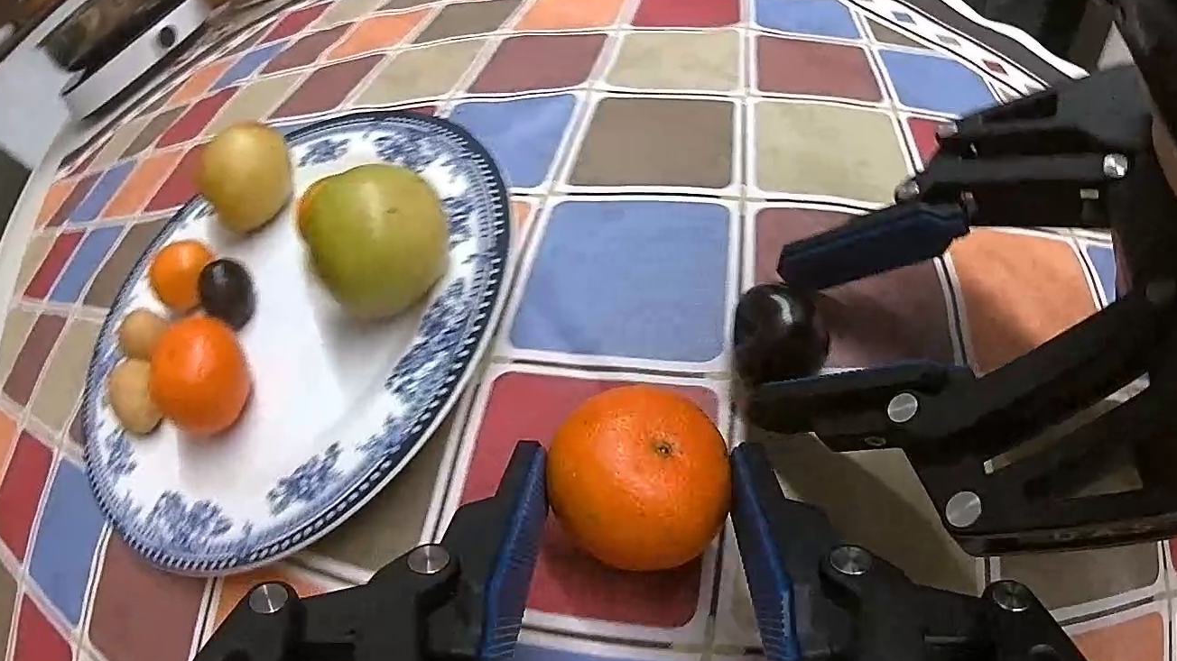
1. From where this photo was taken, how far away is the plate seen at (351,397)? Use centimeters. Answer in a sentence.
The depth of the plate seen at (351,397) is 15.8 cm.
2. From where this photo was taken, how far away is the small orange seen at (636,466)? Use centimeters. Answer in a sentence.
The depth of the small orange seen at (636,466) is 10.6 cm.
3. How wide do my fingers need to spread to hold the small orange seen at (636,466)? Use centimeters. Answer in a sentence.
For the small orange seen at (636,466), the width is 3.8 cm.
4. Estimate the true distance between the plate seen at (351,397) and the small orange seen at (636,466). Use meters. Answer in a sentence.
The real-world distance between the plate seen at (351,397) and the small orange seen at (636,466) is approximately 0.105 m.
